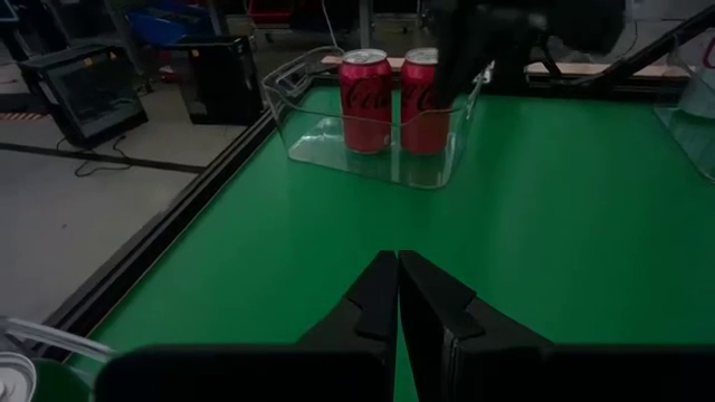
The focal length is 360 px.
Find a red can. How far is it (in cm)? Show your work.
Location: (365, 78)
Edges: (365, 49), (365, 152)
Span in pixels = 152 - 49 = 103 px
Physical span ≈ 13.3 cm
Distance from the camera = focal length * physical span / span in pixels = 360 * 13.3 / 103 = 46.5 cm
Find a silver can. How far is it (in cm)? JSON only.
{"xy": [18, 373], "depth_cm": 14.6}
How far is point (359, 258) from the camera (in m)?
0.359
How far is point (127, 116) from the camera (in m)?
2.599
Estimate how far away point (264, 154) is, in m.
0.525
